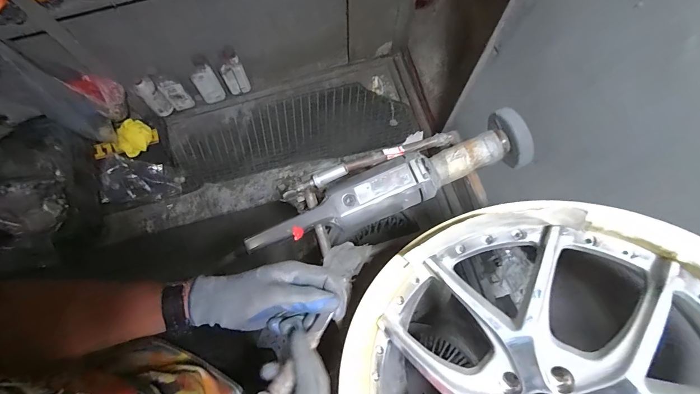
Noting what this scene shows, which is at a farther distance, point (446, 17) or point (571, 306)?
point (446, 17)

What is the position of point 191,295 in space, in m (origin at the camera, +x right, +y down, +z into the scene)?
(-0.172, 0.107, 0.370)

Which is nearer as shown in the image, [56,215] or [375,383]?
[375,383]

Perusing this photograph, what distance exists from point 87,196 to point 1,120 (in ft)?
1.058

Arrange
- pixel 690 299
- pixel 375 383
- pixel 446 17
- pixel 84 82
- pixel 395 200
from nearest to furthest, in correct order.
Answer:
1. pixel 690 299
2. pixel 375 383
3. pixel 395 200
4. pixel 84 82
5. pixel 446 17

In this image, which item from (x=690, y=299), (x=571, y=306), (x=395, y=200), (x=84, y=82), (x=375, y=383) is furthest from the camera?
(x=84, y=82)

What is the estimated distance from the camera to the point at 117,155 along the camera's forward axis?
130.2 centimetres

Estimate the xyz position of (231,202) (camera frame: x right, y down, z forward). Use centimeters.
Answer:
(-47.8, 2.1, 136.9)

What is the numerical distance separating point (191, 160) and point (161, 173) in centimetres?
13.2

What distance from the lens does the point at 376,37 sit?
144.3 centimetres

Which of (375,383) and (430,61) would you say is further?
(430,61)

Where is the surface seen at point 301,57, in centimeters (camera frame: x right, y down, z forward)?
(-21.1, -60.7, 148.1)

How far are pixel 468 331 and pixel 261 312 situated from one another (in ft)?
2.670

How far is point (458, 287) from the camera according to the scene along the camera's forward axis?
0.458 metres

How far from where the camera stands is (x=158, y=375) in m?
0.455

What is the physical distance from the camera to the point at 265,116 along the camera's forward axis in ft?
4.799

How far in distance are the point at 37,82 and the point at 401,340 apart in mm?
1269

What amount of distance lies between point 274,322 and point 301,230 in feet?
0.731

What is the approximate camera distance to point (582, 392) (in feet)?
1.286

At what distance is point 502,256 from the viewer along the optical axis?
62.0cm

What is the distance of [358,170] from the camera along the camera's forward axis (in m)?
0.680

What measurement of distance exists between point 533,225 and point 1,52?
4.489 ft

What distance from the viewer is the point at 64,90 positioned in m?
1.067
